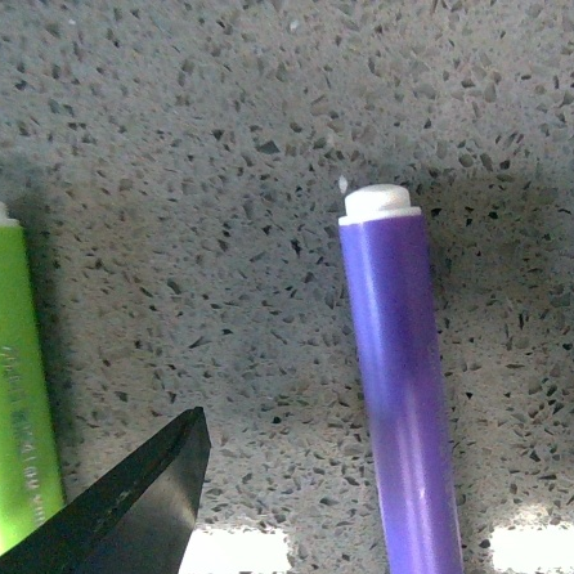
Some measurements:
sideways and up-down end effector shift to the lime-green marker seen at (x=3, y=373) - left by 8.0 centimetres, up by 0.9 centimetres
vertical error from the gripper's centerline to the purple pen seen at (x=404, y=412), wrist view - up by 0.6 centimetres
